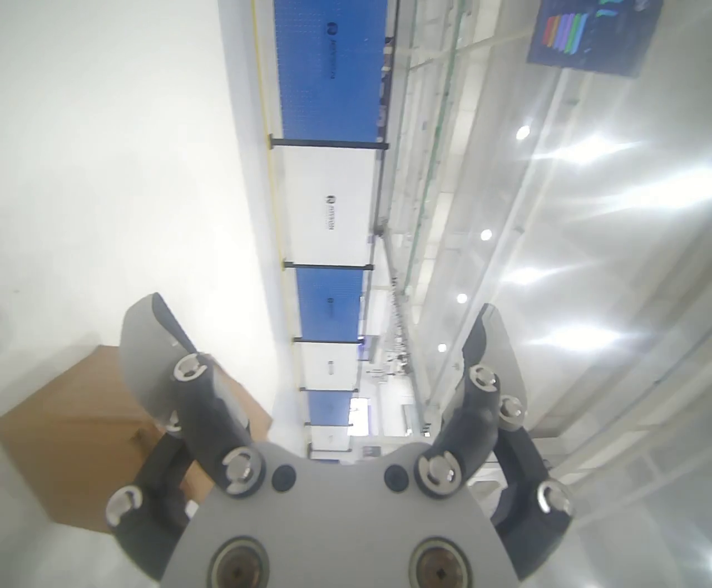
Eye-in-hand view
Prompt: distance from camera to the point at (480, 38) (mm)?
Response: 3793 mm

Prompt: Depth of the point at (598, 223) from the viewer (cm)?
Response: 330 cm

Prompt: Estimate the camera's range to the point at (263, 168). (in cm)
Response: 256 cm

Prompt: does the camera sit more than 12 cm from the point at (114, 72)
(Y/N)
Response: Y

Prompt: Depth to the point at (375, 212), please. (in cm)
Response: 307 cm

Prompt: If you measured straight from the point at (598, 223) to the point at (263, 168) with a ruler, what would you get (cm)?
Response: 419 cm

